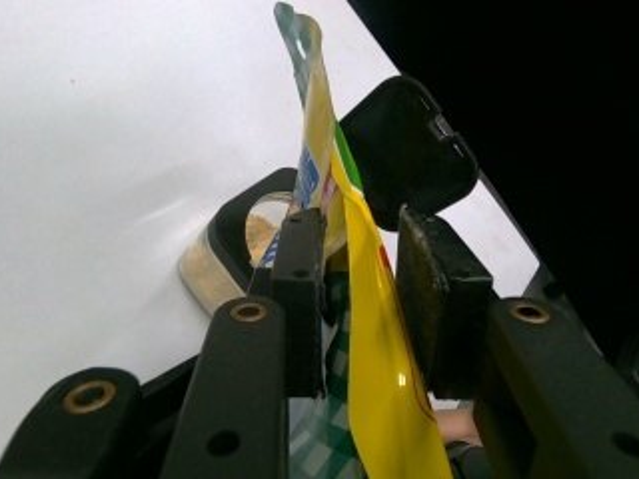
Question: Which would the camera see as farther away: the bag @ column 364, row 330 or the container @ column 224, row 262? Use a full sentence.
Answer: Of the two, the bag @ column 364, row 330 and the container @ column 224, row 262, the farther is the container.

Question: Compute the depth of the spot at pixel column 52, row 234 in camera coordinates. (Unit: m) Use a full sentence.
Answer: The spot at pixel column 52, row 234 lies at roughly 0.253 m from the camera.

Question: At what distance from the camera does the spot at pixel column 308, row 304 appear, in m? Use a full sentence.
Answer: Along the camera's viewing axis, the spot at pixel column 308, row 304 is 0.079 m out.

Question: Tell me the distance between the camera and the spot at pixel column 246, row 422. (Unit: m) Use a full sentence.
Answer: The range from the camera to the spot at pixel column 246, row 422 is 0.052 m.

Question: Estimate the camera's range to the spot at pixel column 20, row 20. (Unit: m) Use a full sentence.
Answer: The camera sees the spot at pixel column 20, row 20 at a depth of 0.283 m.

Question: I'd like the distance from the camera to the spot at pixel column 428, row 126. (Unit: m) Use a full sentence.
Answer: Measured from the camera, the spot at pixel column 428, row 126 is 0.222 m away.

